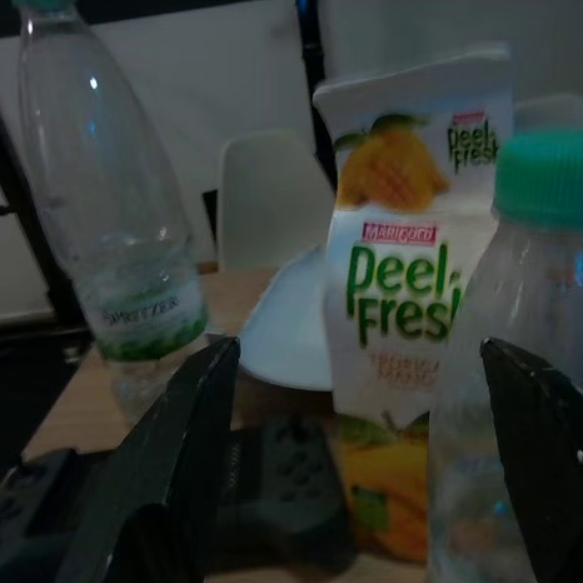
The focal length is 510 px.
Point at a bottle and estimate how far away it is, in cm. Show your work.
Position in the image: (131, 277)
Endpoints: (41, 221), (174, 177)
Apparent span = sqrt((174 - 41)^2 + (221 - 177)^2) = 140 px
True span: about 7.8 cm
Depth = focal length * true span / apparent span = 510 * 7.8 / 140 = 28.4 cm
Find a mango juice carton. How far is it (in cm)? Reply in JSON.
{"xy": [420, 133], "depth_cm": 18.0}
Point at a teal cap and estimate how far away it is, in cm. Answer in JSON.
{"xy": [562, 179], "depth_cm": 9.8}
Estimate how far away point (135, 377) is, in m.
0.328
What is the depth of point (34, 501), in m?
0.272
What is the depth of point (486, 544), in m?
0.138
